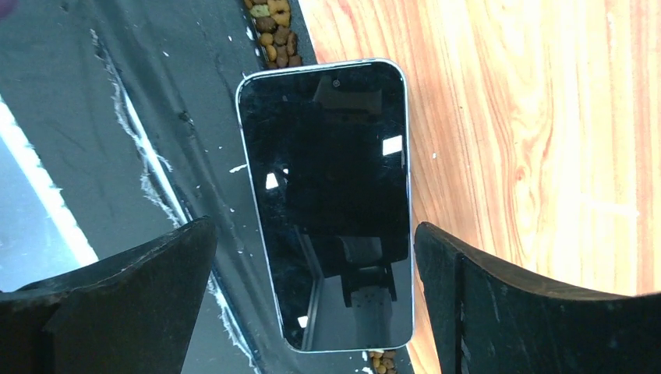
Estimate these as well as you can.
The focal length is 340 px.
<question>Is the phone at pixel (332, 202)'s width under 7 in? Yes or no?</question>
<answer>yes</answer>
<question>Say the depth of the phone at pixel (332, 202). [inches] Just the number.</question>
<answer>6.1</answer>
